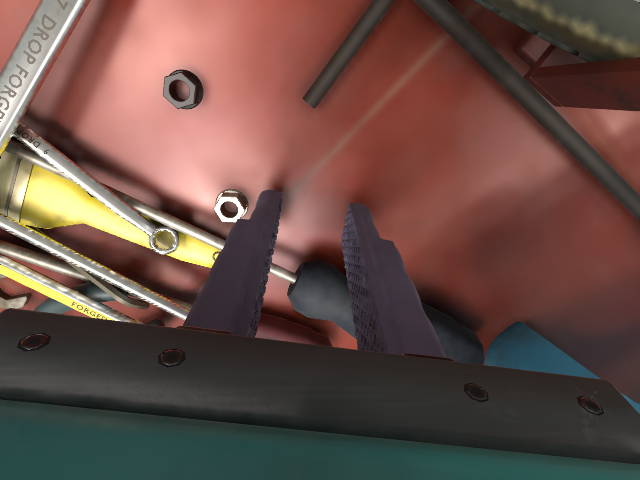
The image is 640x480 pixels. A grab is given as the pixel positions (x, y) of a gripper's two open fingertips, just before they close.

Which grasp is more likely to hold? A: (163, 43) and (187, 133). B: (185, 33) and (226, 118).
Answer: A

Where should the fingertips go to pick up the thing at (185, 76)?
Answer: [[172, 45], [197, 129]]

